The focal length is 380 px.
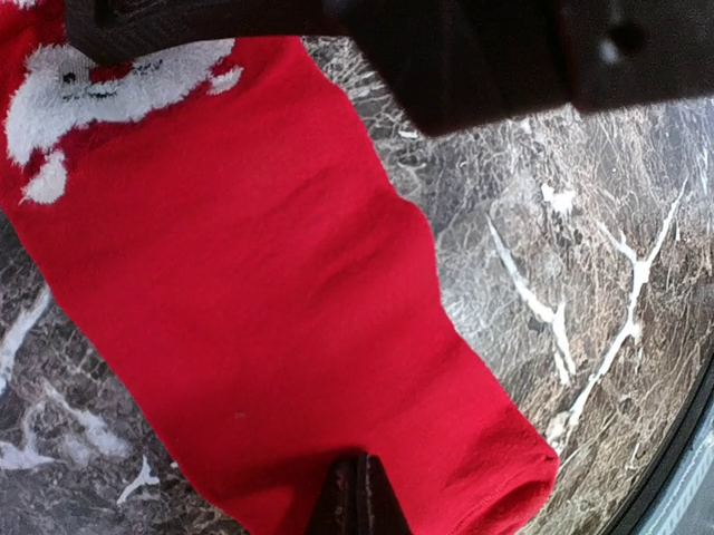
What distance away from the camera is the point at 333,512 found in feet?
0.205

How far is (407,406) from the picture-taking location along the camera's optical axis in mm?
94

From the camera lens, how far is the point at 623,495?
145 millimetres

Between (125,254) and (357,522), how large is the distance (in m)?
0.072

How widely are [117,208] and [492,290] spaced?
4.09 inches

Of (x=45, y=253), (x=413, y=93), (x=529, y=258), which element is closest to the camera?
(x=413, y=93)

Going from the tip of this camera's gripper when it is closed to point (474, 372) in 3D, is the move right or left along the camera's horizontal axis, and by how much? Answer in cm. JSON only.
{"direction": "right", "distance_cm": 3.3}

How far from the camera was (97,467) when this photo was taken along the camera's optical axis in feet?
0.245

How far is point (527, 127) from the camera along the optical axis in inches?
4.72

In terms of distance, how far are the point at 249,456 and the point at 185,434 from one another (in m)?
0.016

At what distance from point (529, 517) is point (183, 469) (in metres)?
0.117

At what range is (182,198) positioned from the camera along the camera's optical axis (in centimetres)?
7.6

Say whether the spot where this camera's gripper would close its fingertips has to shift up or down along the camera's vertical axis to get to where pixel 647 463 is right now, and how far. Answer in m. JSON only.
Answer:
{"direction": "down", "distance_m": 0.059}

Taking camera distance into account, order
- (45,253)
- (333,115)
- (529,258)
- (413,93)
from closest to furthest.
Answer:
(413,93)
(45,253)
(333,115)
(529,258)

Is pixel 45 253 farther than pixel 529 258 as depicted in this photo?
No

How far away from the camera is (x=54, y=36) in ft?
0.209

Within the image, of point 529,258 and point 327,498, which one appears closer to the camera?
point 327,498

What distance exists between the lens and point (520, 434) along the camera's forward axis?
0.350ft

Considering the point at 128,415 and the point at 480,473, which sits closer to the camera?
the point at 128,415

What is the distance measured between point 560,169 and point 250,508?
0.491ft

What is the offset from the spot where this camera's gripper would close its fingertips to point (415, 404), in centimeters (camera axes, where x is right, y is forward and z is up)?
(1.5, 0.4, 1.7)

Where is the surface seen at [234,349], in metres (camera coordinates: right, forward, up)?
(-0.025, 0.081, -0.018)

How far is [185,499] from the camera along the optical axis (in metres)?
0.082

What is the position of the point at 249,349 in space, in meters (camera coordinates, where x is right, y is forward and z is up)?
(-0.022, 0.082, -0.018)

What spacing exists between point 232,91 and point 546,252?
110 mm

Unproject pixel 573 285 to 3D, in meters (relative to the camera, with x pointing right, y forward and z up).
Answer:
(0.084, 0.126, -0.006)

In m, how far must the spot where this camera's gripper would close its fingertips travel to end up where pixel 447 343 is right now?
0.041
